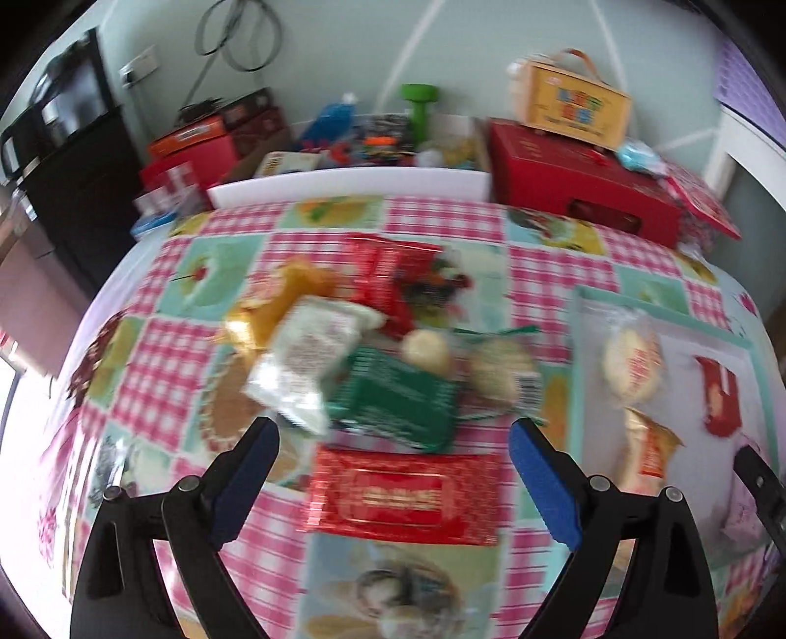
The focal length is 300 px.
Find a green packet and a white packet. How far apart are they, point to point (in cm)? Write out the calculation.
Green packet: at (398, 398), depth ≈ 16.2 cm
White packet: at (310, 359), depth ≈ 17.6 cm
Gap across the image ≈ 5.6 cm
Depth gap = 17.6 - 16.2 = 1.4 cm
Distance = sqrt(gap across the image^2 + depth gap^2) = sqrt(5.6^2 + 1.4^2) = 5.8 cm
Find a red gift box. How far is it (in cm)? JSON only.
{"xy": [585, 172], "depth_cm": 32.0}
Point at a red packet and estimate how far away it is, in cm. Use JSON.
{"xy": [398, 497], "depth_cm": 15.8}
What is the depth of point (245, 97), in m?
0.406
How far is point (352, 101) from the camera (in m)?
0.432
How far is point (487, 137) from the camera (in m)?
0.487
